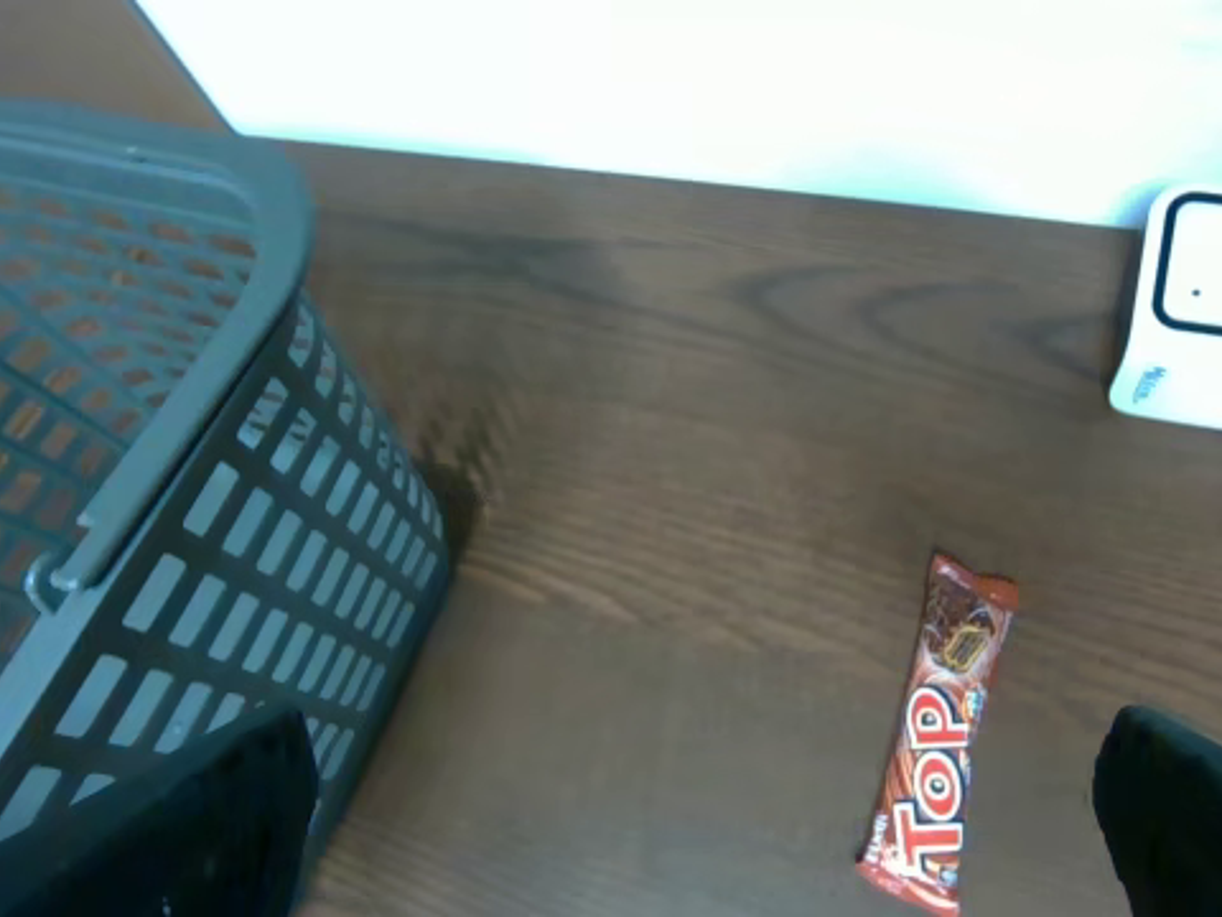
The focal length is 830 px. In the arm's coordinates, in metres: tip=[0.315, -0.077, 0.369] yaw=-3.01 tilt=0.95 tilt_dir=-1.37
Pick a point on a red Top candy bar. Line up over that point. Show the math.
Red Top candy bar: pixel (915, 839)
Where the gripper would land: (764, 867)
Error right in the image ≈ 0.076 m
Error up in the image ≈ 0.012 m
Image right, in the arm's axes = (cos(yaw), sin(yaw)) = (cos(-3.01), sin(-3.01)) = (-0.991, -0.131)
Image up, in the arm's axes = (-sin(yaw), cos(yaw)) = (0.131, -0.991)
Move = error right × image right + error up × image up = 0.076 × (-0.991, -0.131) + 0.012 × (0.131, -0.991) = (-0.074, -0.022) m
New position = tip + move = (0.315, -0.077) + (-0.074, -0.022) = (0.241, -0.099) m
Distance to move = √((-0.074)² + (-0.022)²) = 0.077 m
Lined up to begin with (within 0.02 m)? 0.077 ≥ 0.02, so no
